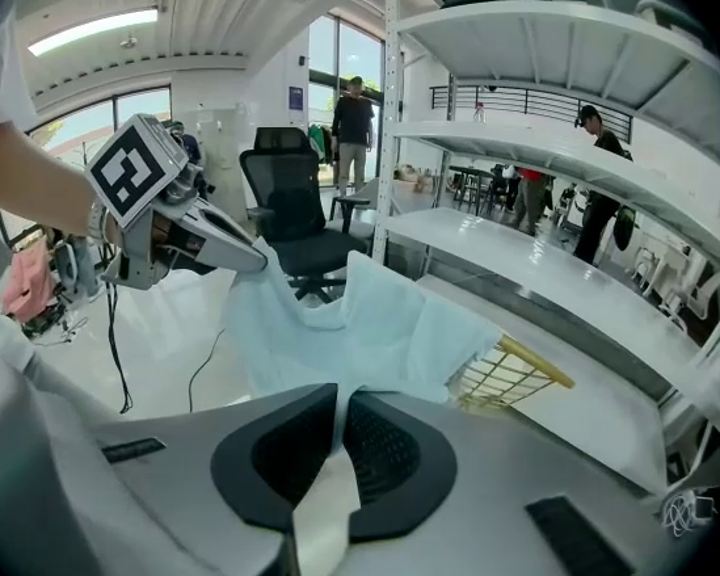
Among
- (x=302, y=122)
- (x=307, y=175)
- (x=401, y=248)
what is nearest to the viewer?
(x=307, y=175)

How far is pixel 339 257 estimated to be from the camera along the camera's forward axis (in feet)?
3.258

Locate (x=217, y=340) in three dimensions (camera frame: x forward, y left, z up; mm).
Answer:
(998, 856, -324)

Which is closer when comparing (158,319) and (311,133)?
(158,319)

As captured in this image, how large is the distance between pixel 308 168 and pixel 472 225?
3.380 ft

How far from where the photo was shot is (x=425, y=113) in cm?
453.1

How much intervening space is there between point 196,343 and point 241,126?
307.2 cm

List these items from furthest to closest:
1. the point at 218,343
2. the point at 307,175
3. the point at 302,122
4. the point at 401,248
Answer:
the point at 302,122
the point at 401,248
the point at 307,175
the point at 218,343

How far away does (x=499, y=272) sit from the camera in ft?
1.867

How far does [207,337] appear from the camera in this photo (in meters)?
1.000

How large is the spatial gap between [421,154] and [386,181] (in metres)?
5.799

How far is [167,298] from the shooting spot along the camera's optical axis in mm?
1211

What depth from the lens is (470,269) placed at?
1.204 m

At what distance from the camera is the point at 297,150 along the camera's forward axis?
106.7cm

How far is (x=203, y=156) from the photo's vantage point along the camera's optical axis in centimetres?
190.2

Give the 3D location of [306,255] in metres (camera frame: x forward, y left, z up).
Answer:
(0.987, 0.277, 0.170)

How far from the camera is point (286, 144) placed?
1.017 metres

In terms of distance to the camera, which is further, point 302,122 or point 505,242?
point 302,122

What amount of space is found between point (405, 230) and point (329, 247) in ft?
1.546

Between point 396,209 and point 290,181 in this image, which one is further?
point 290,181

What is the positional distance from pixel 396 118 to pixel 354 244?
26.14 inches

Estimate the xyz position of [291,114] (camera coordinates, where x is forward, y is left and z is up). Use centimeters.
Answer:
(275.7, 116.4, 315.9)

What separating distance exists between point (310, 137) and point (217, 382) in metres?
4.166
